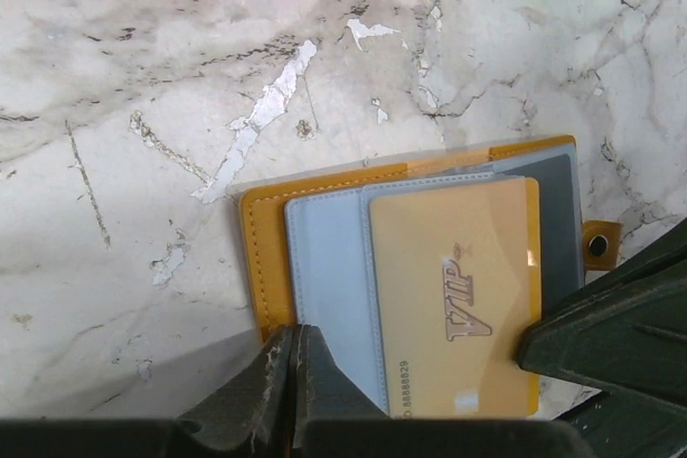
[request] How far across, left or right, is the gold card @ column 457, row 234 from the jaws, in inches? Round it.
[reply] 2 to the right
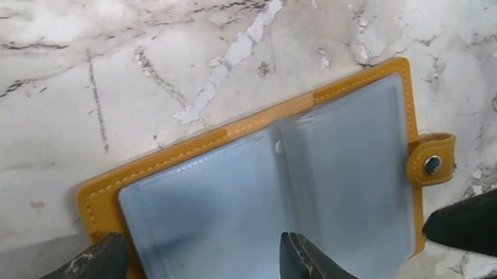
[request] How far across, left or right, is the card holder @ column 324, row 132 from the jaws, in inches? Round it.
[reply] 2 to the right
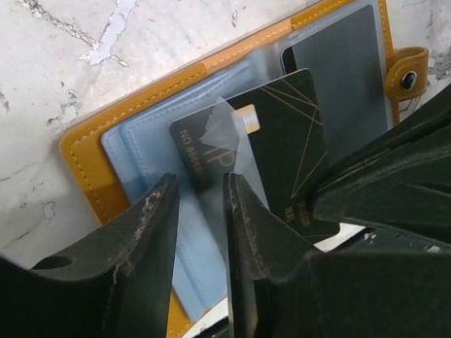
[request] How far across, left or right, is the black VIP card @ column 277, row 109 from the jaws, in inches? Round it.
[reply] 1 to the right
